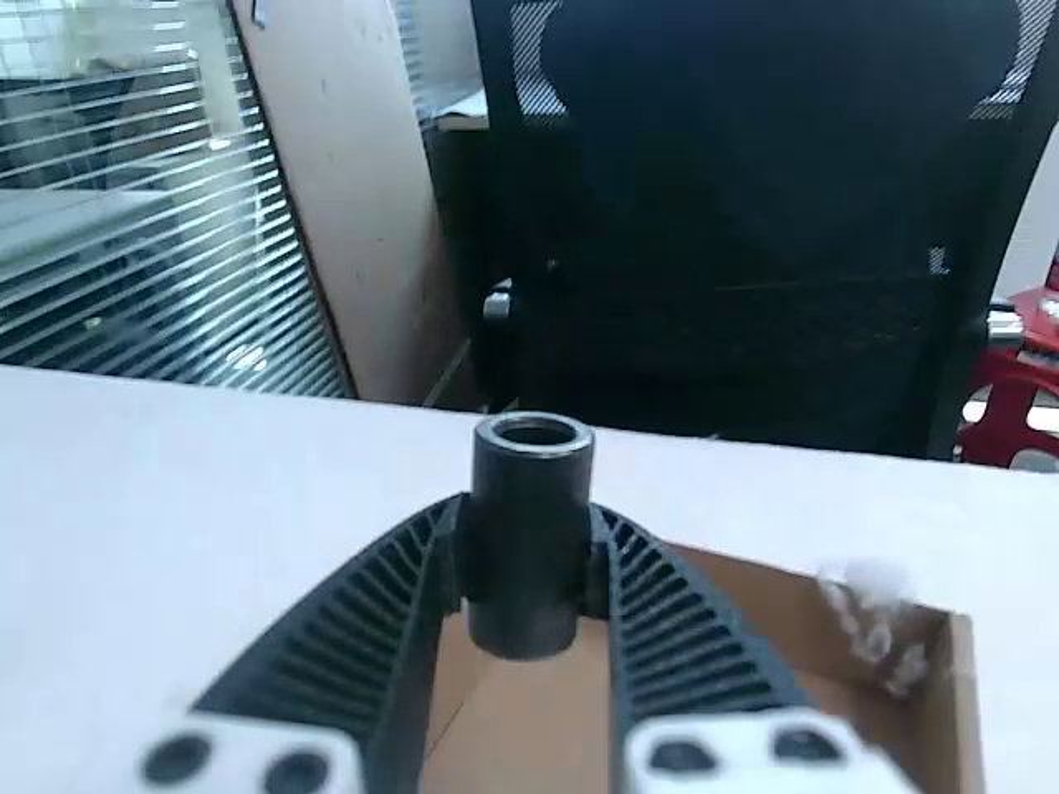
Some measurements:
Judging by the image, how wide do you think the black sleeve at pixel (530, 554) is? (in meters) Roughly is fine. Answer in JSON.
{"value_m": 0.02}
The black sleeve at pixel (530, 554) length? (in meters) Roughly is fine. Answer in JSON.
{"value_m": 0.04}
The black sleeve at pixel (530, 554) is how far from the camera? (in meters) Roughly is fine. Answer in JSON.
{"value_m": 0.12}
